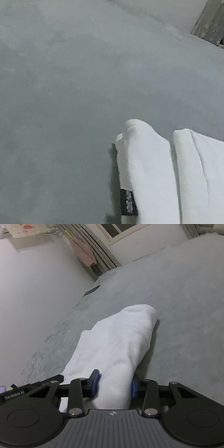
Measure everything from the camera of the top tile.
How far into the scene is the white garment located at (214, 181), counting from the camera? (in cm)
~21.3 cm
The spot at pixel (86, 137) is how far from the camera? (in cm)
~28.1 cm
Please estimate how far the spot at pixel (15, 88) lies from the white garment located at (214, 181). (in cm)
~21.4 cm
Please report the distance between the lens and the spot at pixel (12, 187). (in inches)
~7.6 in
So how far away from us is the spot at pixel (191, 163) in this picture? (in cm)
~21.1 cm
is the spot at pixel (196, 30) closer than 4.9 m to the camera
yes
